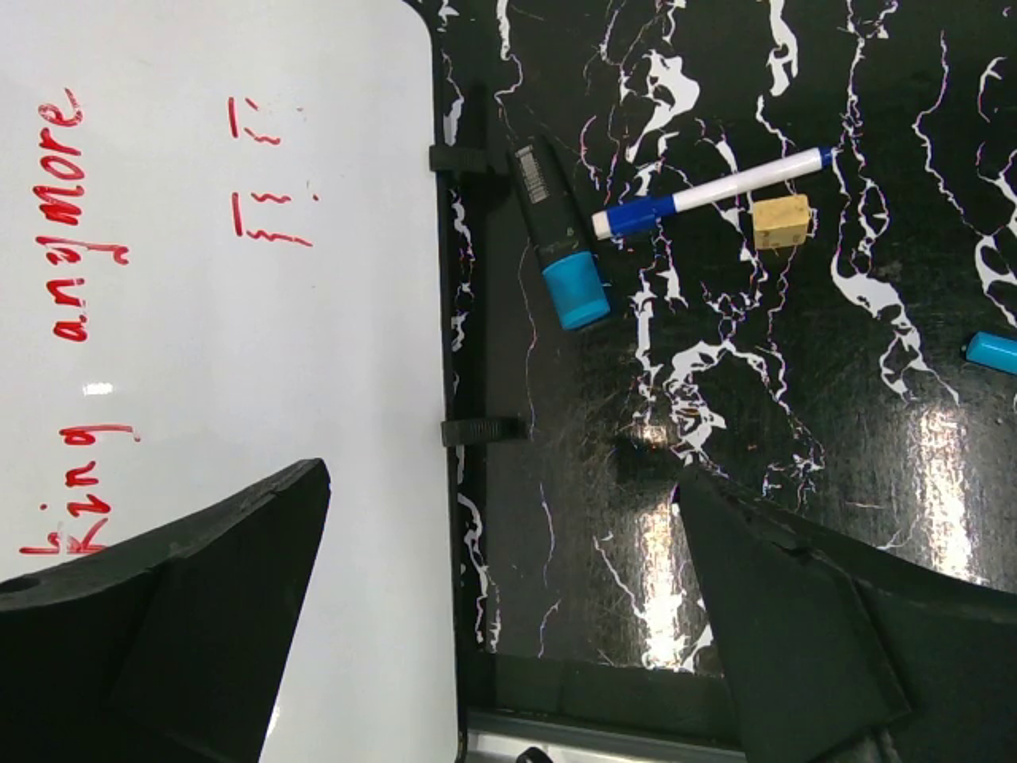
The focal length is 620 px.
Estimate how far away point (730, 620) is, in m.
0.117
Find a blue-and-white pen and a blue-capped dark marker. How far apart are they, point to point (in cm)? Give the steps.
Blue-and-white pen: pixel (638, 215), depth ≈ 30.6 cm
Blue-capped dark marker: pixel (560, 239), depth ≈ 31.5 cm
Gap across the image ≈ 3.9 cm
Depth gap = 31.5 − 30.6 = 0.9 cm
Straight-line distance = √(gap across the image² + depth gap²) = √(3.9² + 0.9²) = 4.0 cm
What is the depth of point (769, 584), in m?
0.099
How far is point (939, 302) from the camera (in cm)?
26.5
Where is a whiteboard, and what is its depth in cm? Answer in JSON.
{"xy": [231, 313], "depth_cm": 27.1}
